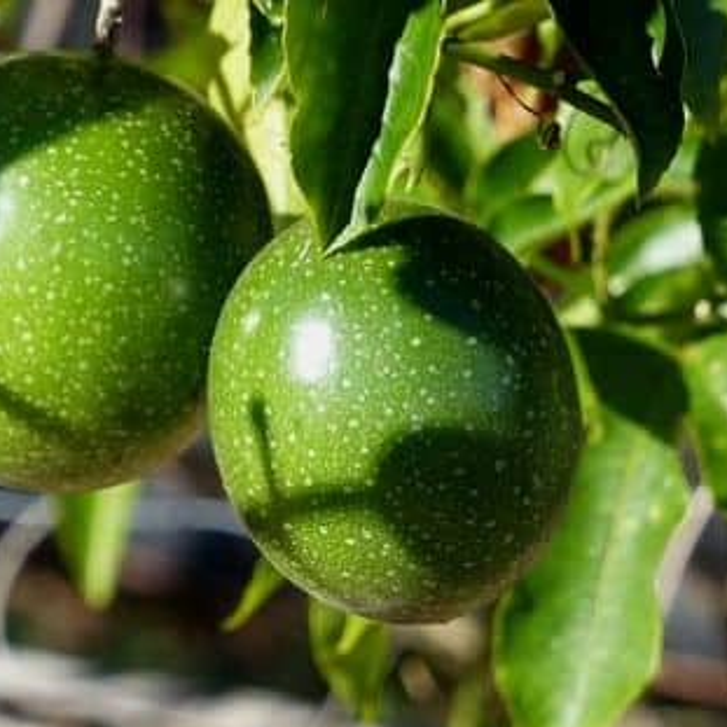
**Ranking the vine stem at pixel (534, 80) and the green leaf at pixel (597, 566) by distance from the camera, which comes out farther?**
The green leaf.

**Find the depth of the fruit on vine at pixel (54, 269). Round it.**
0.53 metres.

